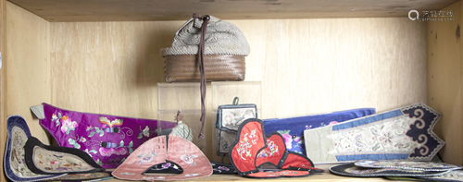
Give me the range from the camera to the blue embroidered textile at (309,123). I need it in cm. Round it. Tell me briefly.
Approximately 139 cm.
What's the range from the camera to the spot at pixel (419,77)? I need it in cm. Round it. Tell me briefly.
About 142 cm.
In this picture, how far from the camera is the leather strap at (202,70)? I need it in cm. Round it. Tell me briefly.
About 119 cm from the camera.
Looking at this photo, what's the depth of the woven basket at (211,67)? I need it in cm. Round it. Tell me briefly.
About 121 cm from the camera.
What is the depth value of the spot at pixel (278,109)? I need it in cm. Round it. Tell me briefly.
Estimated at 142 cm.
